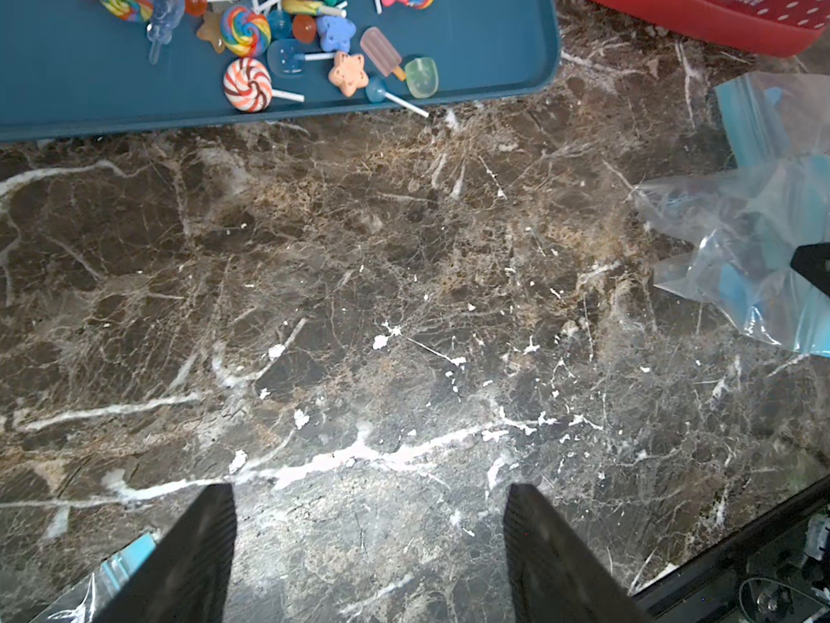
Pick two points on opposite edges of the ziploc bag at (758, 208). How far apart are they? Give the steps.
Real span ≈ 22.2 cm
Endpoints: (723, 312), (804, 74)
Span in the image = √((804 - 723)² + (312 - 74)²) = 251 px
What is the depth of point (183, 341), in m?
0.234
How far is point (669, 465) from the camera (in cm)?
33.4
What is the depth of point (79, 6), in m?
0.223
